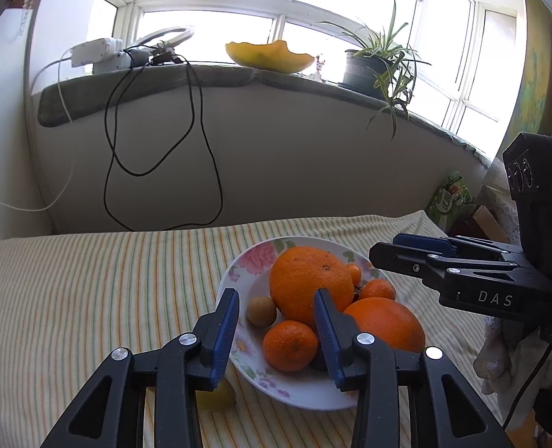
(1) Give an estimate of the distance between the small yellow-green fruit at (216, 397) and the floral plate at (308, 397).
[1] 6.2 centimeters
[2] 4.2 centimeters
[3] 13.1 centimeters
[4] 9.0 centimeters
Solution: [1]
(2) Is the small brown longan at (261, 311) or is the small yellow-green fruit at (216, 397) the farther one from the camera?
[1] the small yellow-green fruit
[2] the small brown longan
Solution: [2]
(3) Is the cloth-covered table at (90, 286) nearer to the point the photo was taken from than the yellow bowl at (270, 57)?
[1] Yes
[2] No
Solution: [1]
